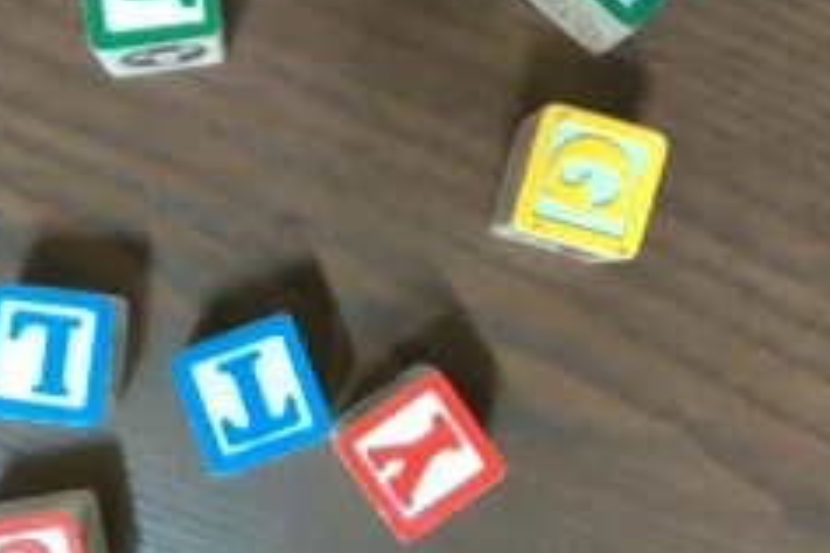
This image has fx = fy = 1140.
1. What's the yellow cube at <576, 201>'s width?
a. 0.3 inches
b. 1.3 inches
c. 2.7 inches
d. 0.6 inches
b.
